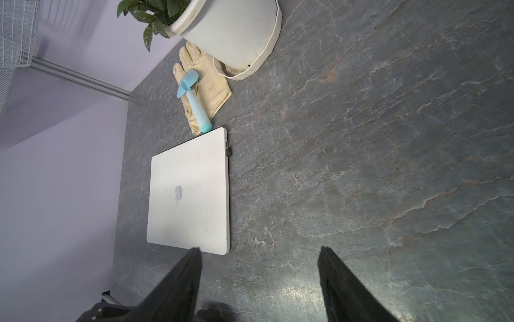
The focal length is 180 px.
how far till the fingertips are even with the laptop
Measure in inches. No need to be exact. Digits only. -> 9
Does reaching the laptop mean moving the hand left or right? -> left
